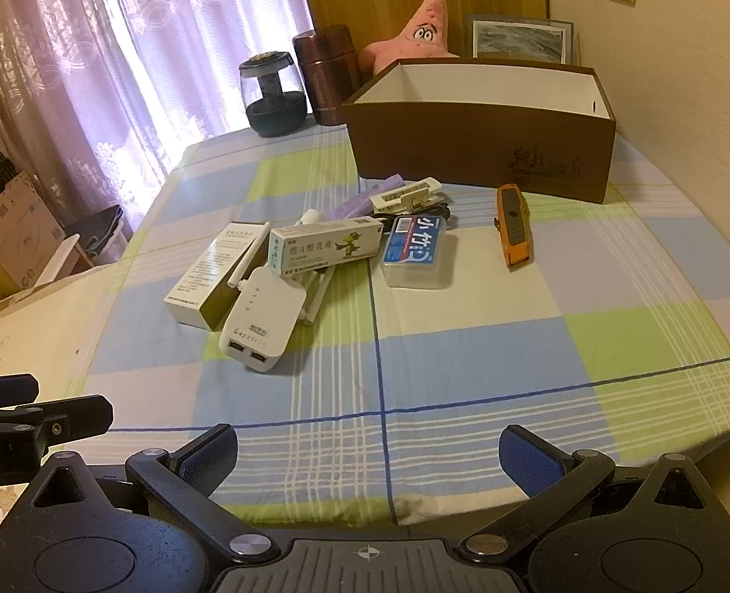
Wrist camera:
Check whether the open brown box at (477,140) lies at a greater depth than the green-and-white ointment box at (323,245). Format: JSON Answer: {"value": true}
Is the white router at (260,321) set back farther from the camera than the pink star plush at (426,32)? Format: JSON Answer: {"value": false}
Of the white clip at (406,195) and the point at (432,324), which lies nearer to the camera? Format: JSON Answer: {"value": "point at (432,324)"}
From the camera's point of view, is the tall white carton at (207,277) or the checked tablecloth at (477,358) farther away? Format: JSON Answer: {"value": "tall white carton"}
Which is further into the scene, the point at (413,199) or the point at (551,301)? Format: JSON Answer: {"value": "point at (413,199)"}
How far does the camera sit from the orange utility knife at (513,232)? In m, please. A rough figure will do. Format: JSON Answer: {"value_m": 0.40}
